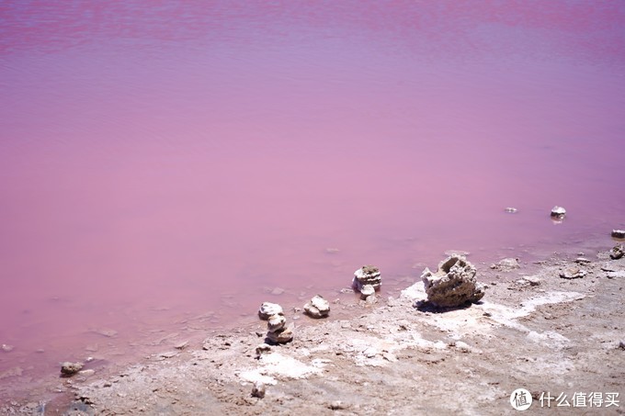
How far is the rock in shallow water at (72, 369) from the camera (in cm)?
453.1
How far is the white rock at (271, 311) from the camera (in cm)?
527.0
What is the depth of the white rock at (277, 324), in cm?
484.0
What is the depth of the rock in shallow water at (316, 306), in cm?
537.9
